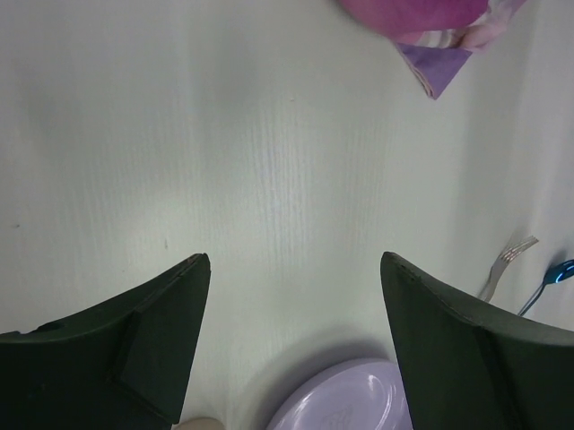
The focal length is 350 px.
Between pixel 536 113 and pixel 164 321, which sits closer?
pixel 164 321

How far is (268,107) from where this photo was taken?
236mm

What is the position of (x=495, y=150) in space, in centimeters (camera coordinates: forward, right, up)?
(35.2, 20.7, 6.6)

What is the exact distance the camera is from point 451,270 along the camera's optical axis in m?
0.387

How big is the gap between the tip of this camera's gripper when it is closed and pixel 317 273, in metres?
0.163

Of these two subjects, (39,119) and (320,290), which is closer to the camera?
(39,119)

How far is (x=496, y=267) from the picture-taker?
0.419 m

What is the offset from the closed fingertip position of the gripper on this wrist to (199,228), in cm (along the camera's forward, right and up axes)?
(10.0, -6.6, 1.0)

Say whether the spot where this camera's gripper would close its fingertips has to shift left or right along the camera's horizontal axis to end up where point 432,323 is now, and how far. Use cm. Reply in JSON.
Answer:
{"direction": "right", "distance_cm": 3.7}

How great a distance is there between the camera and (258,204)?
262 millimetres

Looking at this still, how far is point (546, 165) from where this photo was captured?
1.301ft

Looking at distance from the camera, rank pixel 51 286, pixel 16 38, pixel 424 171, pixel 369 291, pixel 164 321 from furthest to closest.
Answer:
pixel 369 291
pixel 424 171
pixel 51 286
pixel 16 38
pixel 164 321

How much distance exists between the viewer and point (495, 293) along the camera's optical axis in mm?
440

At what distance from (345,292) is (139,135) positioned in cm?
22.2

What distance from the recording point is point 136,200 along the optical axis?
226mm

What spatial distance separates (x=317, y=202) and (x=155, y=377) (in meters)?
0.204

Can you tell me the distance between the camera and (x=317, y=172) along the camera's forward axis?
0.272 metres

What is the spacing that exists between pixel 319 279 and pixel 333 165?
10.4 cm

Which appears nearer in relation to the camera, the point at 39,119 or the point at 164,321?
the point at 164,321

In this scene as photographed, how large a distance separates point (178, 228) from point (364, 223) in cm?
15.6

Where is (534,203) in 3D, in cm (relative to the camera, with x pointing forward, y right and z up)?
(41.0, 28.8, 1.4)

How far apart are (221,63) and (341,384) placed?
1.065 ft

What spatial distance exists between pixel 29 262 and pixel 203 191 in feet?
0.370

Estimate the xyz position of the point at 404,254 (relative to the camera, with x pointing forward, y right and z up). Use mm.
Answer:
(344, 110, -39)

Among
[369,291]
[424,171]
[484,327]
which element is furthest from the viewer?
[369,291]

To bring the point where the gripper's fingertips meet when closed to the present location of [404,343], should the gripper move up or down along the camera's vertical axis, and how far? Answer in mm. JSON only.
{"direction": "down", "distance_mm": 24}

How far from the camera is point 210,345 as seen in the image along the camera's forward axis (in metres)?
0.287
